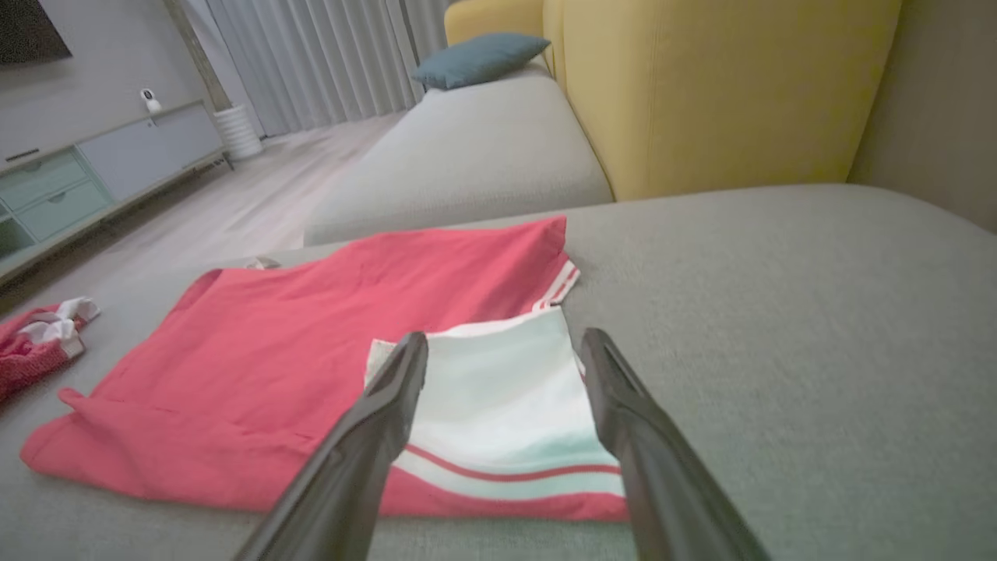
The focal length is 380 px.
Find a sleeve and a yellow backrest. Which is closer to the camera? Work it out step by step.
Sleeve: at (499, 405), depth ≈ 22.2 cm
Yellow backrest: at (716, 86), depth ≈ 45.3 cm
Depths: 22.2 < 45.3
Closer to the camera: sleeve
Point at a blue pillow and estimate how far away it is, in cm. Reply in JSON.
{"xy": [474, 59], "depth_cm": 150.5}
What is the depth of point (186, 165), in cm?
241.4
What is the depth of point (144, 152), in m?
2.13
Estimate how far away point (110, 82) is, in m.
2.28
